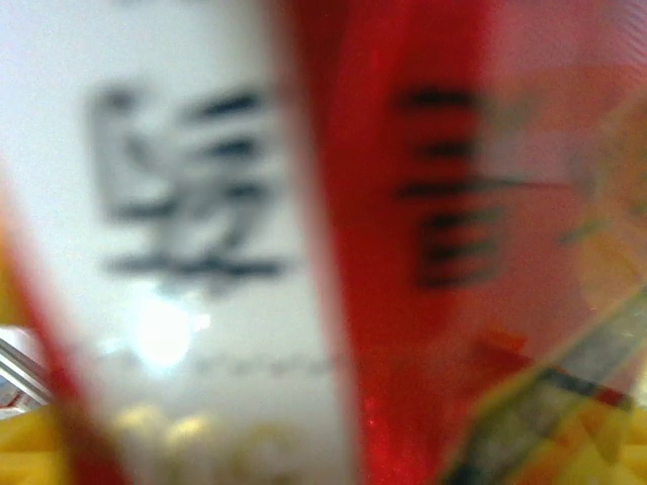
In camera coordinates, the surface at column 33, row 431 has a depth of 68 mm.
